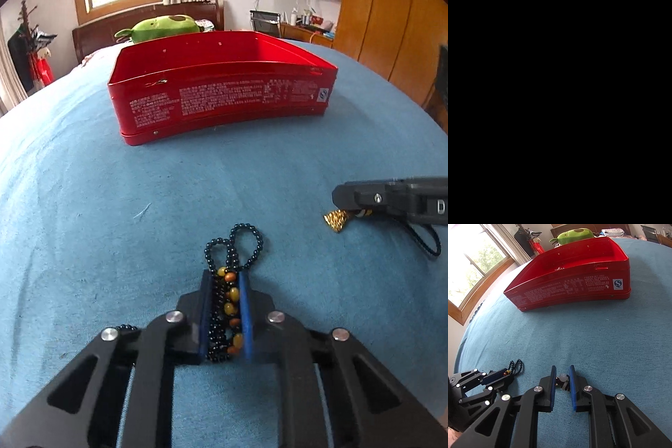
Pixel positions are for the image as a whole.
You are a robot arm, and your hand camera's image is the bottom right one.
Relative to the camera, the white bead @ (563, 377) sits at a depth of 10.6 cm.
Relative to the camera, the point at (549, 257) sits at a depth of 29.1 cm.
Relative to the camera, the point at (624, 287) sits at a depth of 12.2 cm.
